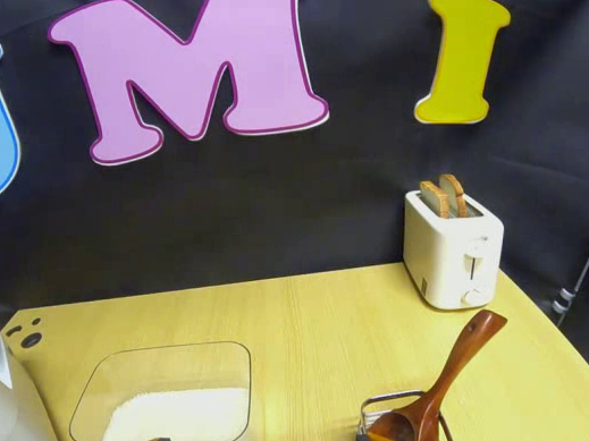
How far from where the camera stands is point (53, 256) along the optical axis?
0.586 m

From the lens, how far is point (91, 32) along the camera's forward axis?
37.8 cm

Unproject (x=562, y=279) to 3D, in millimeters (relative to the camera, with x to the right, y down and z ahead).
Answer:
(629, 111, 678)

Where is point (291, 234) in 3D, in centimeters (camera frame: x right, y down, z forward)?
(-0.6, 2.7, 65.8)

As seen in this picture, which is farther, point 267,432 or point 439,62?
point 439,62

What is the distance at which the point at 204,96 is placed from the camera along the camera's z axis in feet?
1.562

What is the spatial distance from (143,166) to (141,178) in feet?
0.085

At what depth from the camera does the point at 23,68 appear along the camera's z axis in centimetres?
38.0

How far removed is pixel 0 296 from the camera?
0.604 meters

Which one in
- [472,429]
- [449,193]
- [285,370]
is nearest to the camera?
[472,429]

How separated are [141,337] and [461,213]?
605 mm

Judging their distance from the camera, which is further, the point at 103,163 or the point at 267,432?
the point at 103,163

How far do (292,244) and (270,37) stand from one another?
405 mm

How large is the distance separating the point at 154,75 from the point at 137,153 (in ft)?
0.450

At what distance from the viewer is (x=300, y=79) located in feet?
1.612

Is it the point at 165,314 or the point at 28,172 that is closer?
the point at 28,172

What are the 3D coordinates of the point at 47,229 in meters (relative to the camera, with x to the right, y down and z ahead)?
(-0.435, -0.002, 0.547)

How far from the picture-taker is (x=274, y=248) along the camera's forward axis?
670 millimetres

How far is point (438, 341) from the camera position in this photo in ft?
1.614

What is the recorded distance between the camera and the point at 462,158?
2.080 feet

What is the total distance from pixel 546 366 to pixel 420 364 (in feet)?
0.664

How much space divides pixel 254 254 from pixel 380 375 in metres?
0.340

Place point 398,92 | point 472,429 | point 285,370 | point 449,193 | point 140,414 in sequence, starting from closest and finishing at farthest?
point 472,429 < point 140,414 < point 285,370 < point 398,92 < point 449,193
